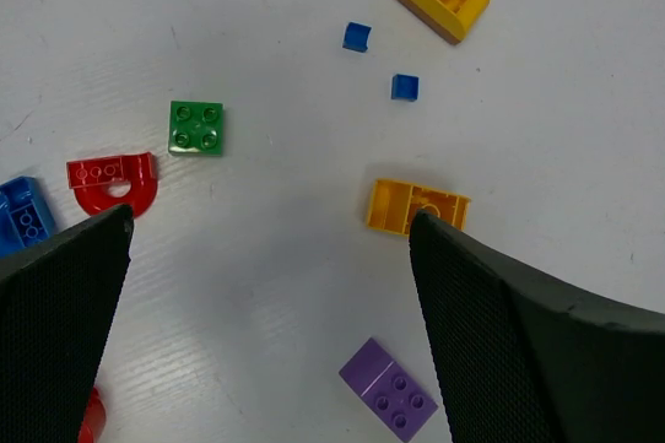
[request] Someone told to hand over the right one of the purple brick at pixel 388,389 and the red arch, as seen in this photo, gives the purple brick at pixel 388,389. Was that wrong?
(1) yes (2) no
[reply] (2)
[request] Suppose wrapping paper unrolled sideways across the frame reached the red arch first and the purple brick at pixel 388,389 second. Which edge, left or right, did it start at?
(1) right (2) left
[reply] (2)
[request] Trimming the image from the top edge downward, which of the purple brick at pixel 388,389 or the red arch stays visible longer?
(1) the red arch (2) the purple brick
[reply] (2)
